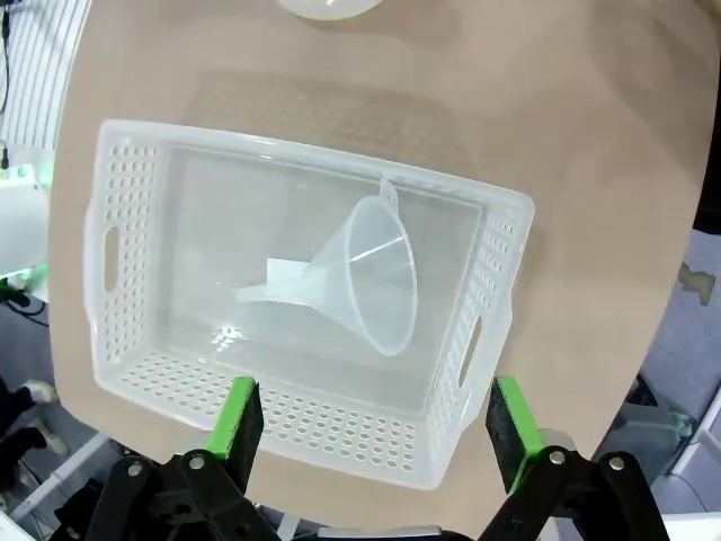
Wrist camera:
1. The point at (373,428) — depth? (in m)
Depth: 0.317 m.
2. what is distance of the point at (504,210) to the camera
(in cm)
About 24.7 cm from the camera.
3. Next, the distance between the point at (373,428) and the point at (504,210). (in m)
0.197 m or so.
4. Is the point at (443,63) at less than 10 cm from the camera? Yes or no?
no
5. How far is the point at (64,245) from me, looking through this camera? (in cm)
It's roughly 34.2 cm from the lens.
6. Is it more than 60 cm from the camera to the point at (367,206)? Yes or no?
no
